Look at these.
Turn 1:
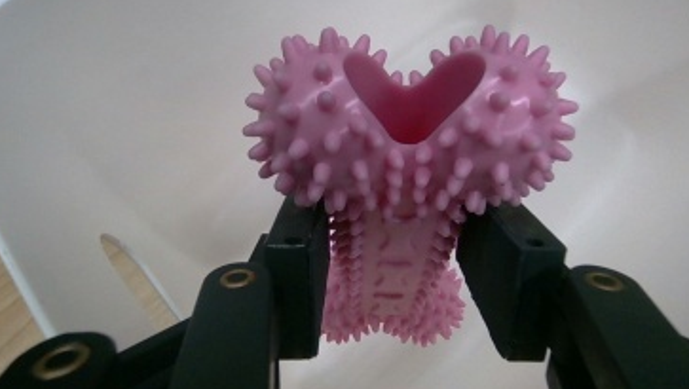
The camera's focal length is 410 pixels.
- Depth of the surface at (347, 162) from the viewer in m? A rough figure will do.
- ~0.08 m
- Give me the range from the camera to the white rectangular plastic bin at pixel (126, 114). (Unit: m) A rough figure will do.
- ~0.16 m
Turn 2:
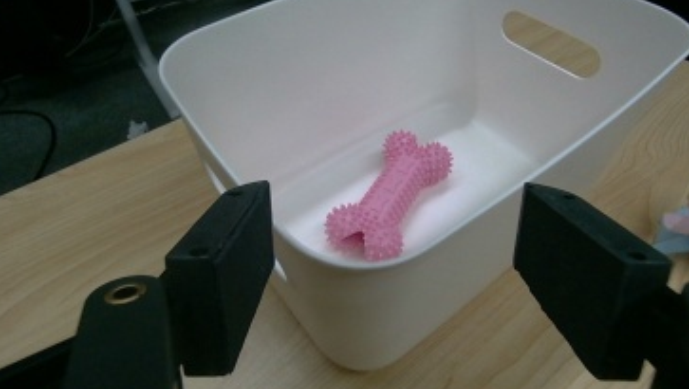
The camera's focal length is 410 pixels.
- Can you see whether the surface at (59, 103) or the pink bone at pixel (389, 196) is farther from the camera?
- the surface at (59, 103)
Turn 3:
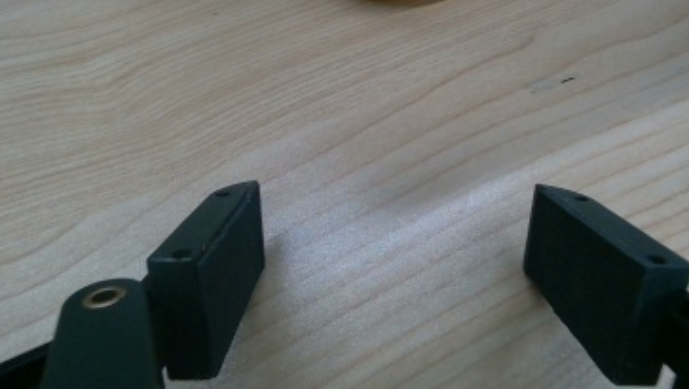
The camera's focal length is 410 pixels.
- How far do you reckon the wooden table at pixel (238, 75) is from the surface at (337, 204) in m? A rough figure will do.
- ~0.06 m
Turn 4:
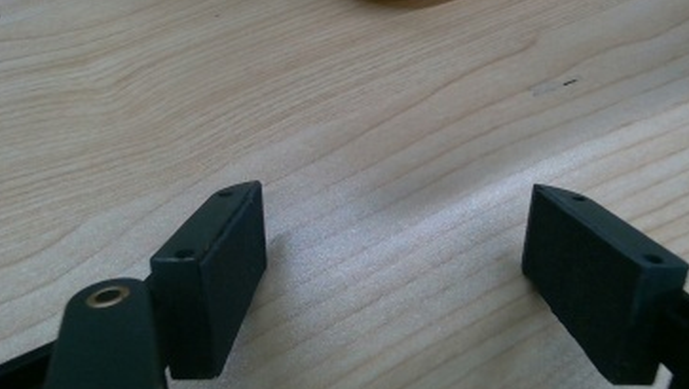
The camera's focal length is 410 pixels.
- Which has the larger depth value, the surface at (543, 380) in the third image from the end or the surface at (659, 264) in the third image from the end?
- the surface at (543, 380) in the third image from the end
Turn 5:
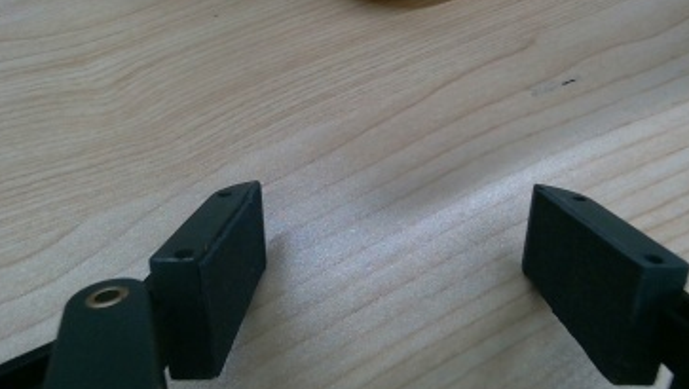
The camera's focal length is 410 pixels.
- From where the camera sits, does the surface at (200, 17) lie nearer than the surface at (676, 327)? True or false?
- false
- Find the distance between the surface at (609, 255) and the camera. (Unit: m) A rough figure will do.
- ~0.06 m
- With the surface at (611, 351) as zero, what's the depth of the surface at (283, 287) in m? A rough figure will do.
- ~0.04 m
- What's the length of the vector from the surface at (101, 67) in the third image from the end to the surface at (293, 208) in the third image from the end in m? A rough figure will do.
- ~0.09 m
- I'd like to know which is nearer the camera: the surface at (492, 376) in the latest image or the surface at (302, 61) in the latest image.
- the surface at (492, 376) in the latest image
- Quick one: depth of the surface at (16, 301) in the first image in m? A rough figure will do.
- ~0.23 m
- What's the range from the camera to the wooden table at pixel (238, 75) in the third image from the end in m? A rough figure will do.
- ~0.14 m
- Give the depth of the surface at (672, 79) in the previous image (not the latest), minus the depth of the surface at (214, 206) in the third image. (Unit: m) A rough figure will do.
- 0.05 m
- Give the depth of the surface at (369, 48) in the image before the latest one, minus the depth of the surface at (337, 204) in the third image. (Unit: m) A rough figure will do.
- 0.03 m
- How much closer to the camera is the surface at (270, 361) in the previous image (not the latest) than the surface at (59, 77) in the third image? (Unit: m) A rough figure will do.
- 0.04 m
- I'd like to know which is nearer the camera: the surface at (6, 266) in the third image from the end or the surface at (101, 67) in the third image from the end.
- the surface at (6, 266) in the third image from the end
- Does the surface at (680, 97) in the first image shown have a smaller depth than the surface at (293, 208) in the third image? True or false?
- false
